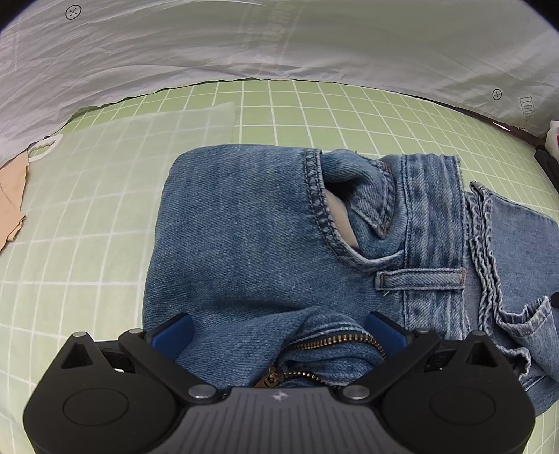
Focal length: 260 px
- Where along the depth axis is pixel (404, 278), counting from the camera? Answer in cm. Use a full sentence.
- Along the camera's viewing axis, pixel (404, 278) is 12.9 centimeters out.
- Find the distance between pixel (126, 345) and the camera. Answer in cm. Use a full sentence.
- The picture puts pixel (126, 345) at a depth of 7.7 centimeters.
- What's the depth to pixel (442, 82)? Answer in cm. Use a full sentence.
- The z-distance from the camera to pixel (442, 82) is 33.9 centimeters.
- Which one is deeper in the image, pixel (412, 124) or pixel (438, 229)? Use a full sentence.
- In terms of distance to the camera, between pixel (438, 229) and pixel (412, 124) the larger belongs to pixel (412, 124).
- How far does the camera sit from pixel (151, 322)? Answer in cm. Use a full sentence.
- The distance from the camera to pixel (151, 322) is 13.7 centimeters.
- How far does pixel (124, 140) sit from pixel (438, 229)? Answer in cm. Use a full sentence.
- A string stretched from pixel (438, 229) to pixel (124, 140) would measure 32.6 centimeters.
